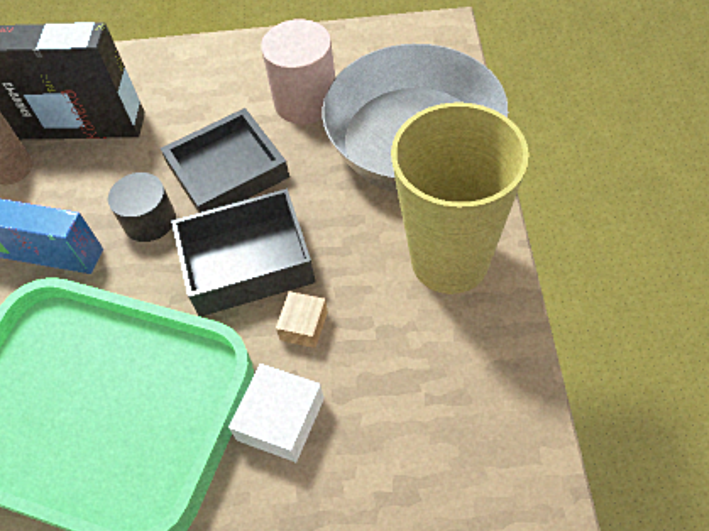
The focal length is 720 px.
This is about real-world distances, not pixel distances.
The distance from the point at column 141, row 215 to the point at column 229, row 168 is 0.082 m.
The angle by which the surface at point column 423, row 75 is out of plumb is 25°.
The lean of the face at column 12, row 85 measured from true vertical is 0°.
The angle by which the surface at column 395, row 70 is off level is 67°.
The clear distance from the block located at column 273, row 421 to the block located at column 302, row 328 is 0.028 m.
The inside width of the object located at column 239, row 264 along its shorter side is 0.059 m.
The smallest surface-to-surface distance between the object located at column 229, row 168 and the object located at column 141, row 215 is 0.014 m.
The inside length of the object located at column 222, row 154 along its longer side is 0.062 m.
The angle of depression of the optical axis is 57°.
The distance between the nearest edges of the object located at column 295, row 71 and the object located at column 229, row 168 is 0.024 m.
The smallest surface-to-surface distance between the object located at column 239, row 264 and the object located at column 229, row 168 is 0.015 m.
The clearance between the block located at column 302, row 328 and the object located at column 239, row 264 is 0.011 m.
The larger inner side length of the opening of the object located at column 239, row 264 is 0.077 m.
